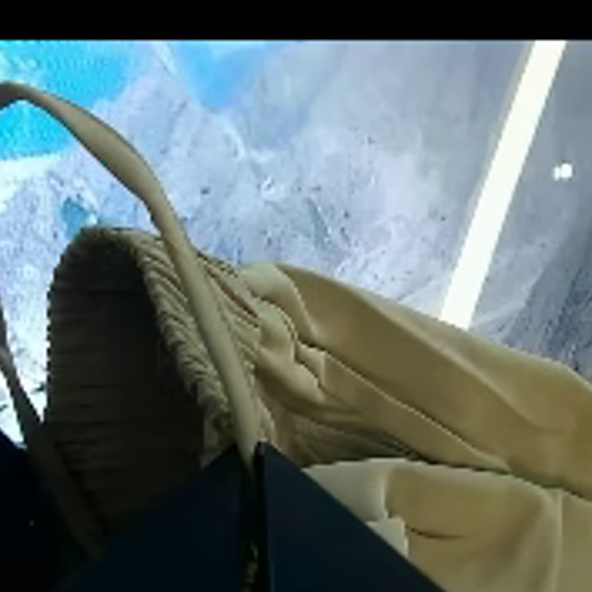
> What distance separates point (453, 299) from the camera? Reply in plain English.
In camera coordinates, point (453, 299) has a depth of 40.5 centimetres.
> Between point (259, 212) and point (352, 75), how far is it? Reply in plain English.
distance from point (352, 75) to point (259, 212) is roughly 7.3 centimetres
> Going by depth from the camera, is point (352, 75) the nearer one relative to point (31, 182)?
no
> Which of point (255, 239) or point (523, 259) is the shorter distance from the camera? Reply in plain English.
Of point (255, 239) and point (523, 259), the shallower in depth is point (255, 239).
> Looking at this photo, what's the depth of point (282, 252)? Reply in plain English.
The camera is separated from point (282, 252) by 34.6 centimetres.
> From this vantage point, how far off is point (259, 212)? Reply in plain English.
Point (259, 212) sits 33.5 centimetres from the camera.
